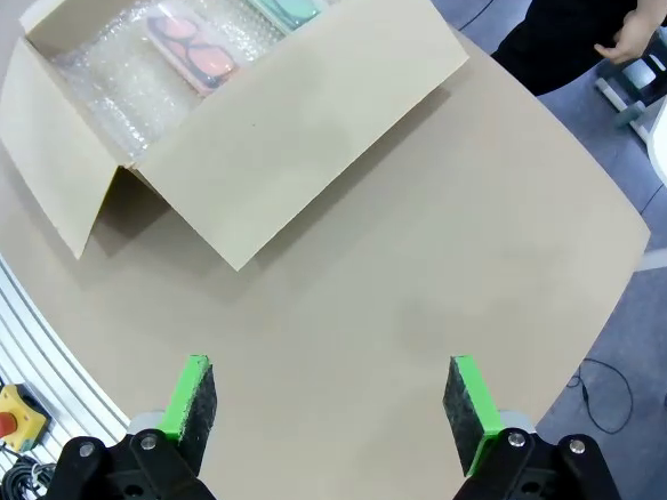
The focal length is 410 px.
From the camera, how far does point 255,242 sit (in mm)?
363

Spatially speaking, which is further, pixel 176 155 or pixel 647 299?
pixel 647 299

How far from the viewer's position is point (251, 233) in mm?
360

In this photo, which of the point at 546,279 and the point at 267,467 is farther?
the point at 546,279

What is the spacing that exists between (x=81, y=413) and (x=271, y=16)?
604mm

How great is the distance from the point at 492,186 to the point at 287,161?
23.3 cm

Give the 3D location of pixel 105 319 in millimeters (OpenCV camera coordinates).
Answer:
(-242, 71, 389)

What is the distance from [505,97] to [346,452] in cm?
44.9

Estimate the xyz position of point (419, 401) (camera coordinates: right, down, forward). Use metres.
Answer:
(0.088, 0.154, 0.397)

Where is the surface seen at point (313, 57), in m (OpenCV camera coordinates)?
(-0.019, -0.178, 0.354)

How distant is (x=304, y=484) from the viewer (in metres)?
0.377

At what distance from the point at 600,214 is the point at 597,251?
50mm

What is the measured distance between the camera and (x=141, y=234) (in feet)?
1.328

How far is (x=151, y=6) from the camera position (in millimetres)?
433

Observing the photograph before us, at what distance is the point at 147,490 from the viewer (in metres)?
0.083

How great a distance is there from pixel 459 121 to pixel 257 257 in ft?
0.897

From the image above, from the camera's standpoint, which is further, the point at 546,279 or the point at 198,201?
the point at 546,279

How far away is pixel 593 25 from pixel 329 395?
0.780m

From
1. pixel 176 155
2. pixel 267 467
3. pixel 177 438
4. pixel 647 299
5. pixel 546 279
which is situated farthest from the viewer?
pixel 647 299

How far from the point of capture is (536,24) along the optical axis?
2.262 ft

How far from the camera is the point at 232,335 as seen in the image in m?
0.396

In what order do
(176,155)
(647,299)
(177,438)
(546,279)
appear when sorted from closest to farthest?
(177,438) < (176,155) < (546,279) < (647,299)

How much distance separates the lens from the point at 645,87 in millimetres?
1414
